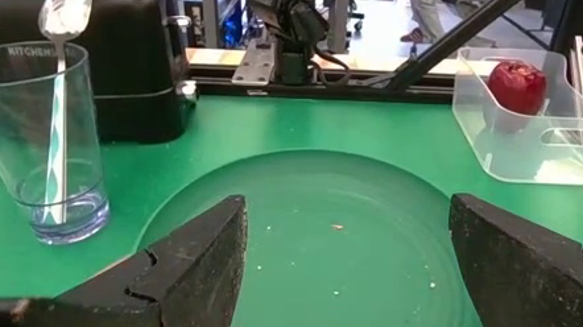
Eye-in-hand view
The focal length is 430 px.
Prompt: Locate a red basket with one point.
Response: I can't tell, because I don't see any red basket.

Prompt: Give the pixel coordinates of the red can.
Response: No red can in view, so I can't say.

Prompt: Locate the small red fruit and estimate the distance from the camera (m).
Response: (519,86), 0.476 m

Prompt: Figure out the three-component gripper-frame offset to the spoon at (62,11). Answer in a sentence.
Response: Relative to the gripper's fingertips, the spoon at (62,11) is positioned 0.206 m left, 0.037 m up and 0.250 m forward.

